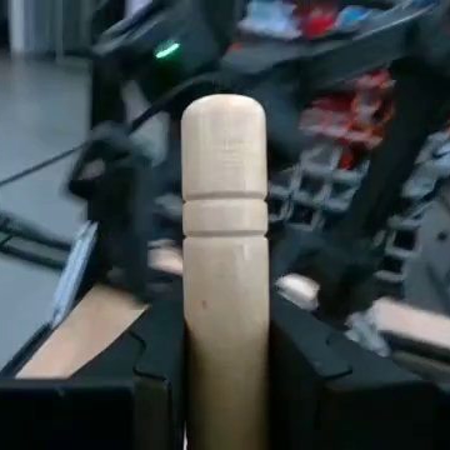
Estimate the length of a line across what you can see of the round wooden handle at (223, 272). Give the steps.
Physical size ~ 1.7 cm
Edges: (183, 272), (269, 272)
Apparent size = 269 - 183 = 86 px
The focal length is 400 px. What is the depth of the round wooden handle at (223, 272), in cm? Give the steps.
Depth = focal length * physical size / apparent size = 400 * 1.7 / 86 = 7.9 cm
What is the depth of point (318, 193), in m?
2.059
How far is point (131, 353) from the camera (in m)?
0.065
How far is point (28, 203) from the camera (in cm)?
266.5
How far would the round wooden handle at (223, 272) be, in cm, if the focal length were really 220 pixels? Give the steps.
Depth = focal length * physical size / apparent size = 220 * 1.7 / 86 = 4.3 cm
